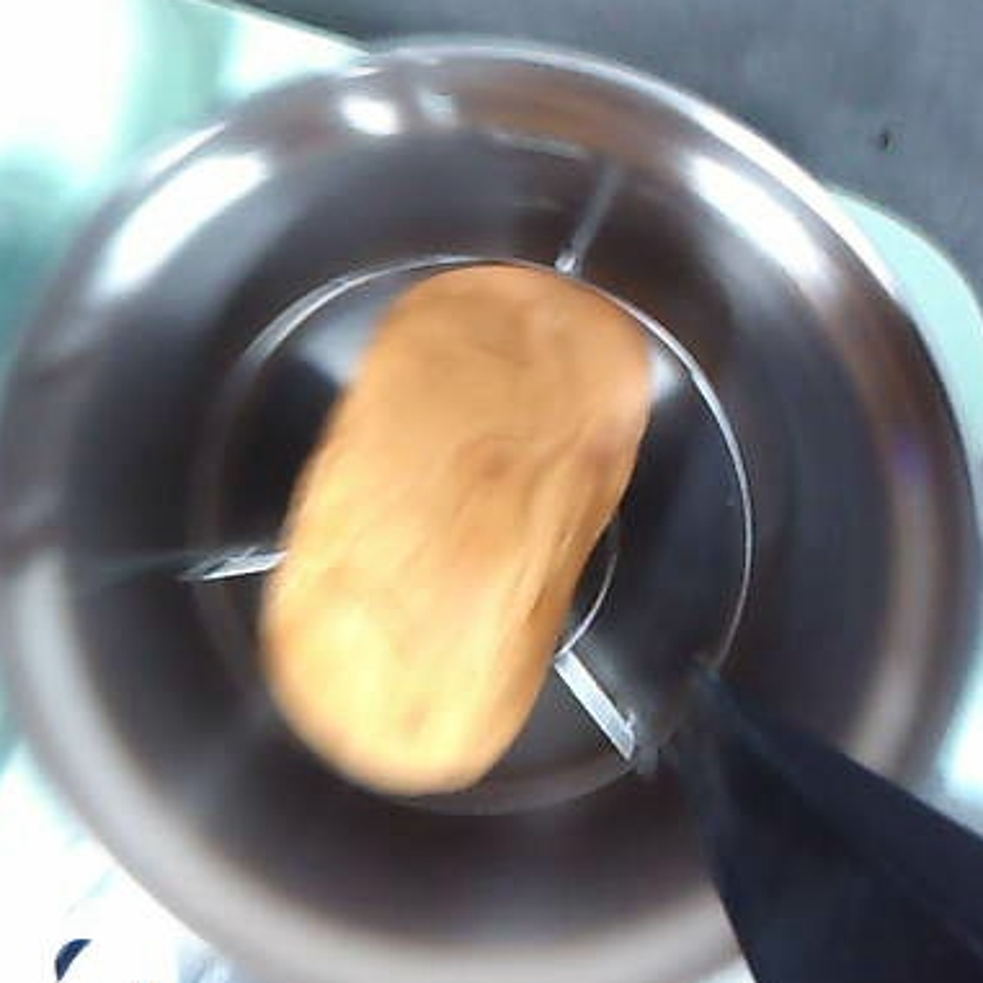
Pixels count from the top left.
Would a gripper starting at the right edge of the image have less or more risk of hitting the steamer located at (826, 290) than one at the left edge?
More.
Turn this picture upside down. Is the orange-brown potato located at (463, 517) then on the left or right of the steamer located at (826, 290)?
Right.
